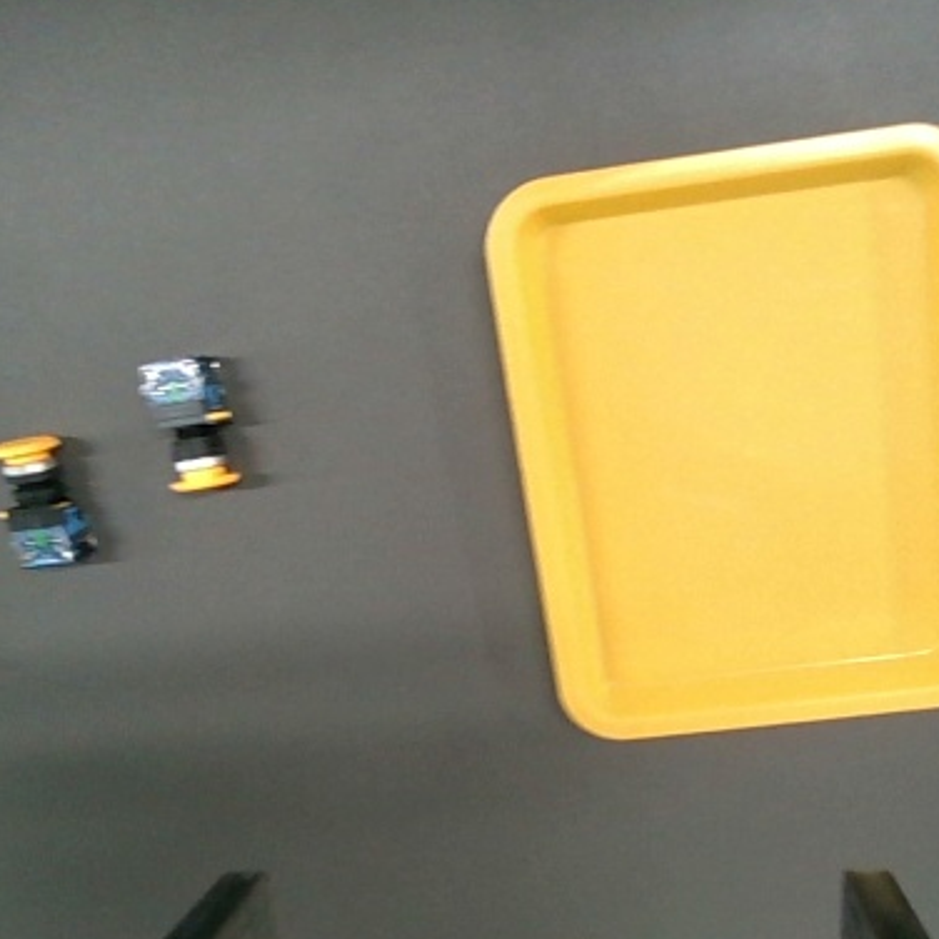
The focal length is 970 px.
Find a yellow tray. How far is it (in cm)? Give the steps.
Position in the image: (742, 330)
Edge pixels: (724, 152), (798, 719)
Size in pixels = √((798 − 724)² + (719 − 152)²) = 572 px
Physical size ≈ 33.3 cm
Distance = focal length × physical size ÷ size in pixels = 970 × 33.3 ÷ 572 = 56.5 cm
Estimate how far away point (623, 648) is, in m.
0.620
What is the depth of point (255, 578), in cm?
62.6
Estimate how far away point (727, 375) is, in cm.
56.7
